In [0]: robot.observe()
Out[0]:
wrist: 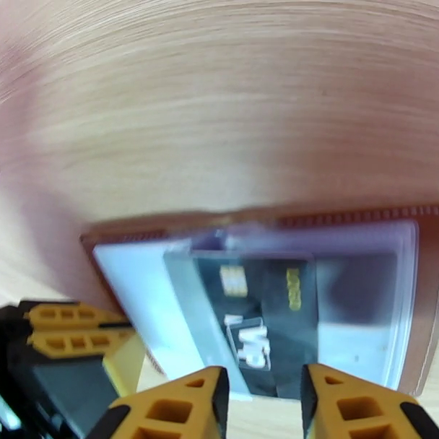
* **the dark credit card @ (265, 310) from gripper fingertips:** 2.5 centimeters
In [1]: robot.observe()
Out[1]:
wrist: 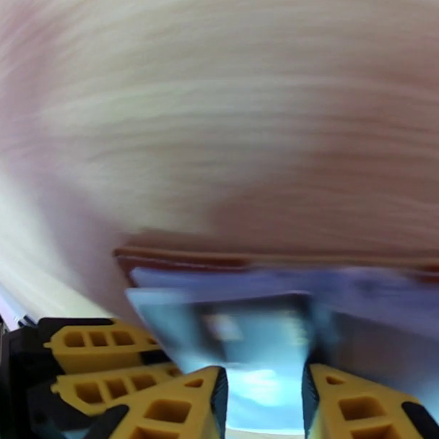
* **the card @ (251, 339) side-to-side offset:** 0.5 centimeters to the left
